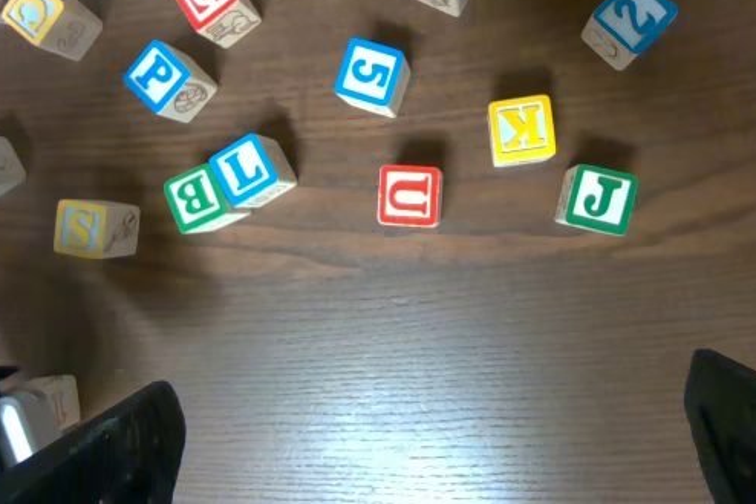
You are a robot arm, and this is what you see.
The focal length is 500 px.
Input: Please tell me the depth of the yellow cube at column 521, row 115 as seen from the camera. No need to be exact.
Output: 24 centimeters
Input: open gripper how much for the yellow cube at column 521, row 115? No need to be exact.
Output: 3 centimeters
